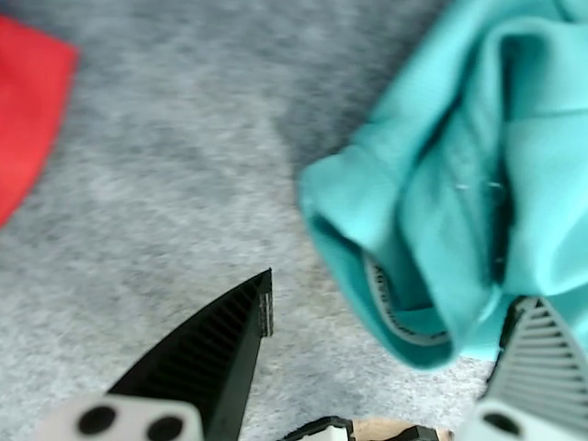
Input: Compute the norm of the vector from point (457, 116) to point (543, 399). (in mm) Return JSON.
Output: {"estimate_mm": 65}
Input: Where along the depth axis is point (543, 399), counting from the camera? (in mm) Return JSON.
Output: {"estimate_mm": 79}
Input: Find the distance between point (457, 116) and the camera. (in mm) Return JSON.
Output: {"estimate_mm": 103}
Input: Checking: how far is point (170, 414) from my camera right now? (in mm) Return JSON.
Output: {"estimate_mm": 72}
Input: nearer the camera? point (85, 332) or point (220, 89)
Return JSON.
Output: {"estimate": "point (220, 89)"}
